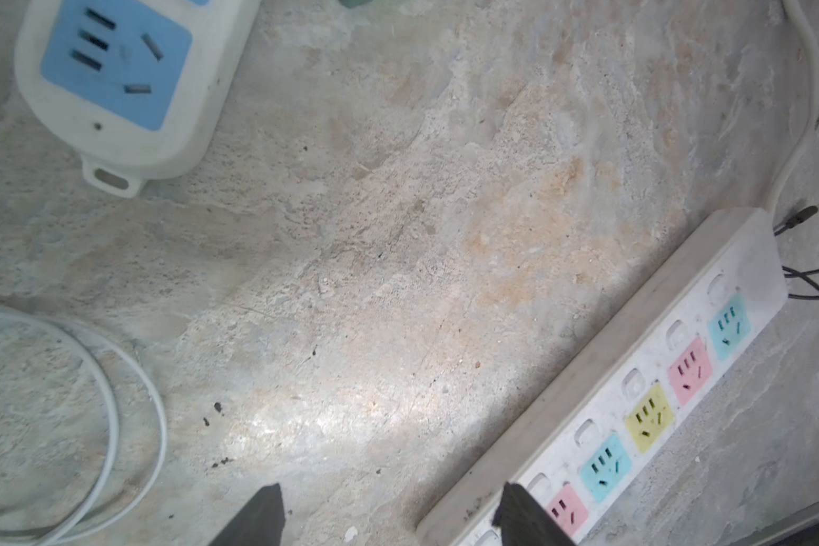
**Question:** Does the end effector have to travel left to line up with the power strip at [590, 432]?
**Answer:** Nope.

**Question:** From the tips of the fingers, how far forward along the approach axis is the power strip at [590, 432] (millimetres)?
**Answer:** Approx. 91 millimetres.

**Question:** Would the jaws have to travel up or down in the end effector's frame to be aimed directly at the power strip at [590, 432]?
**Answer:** Down.

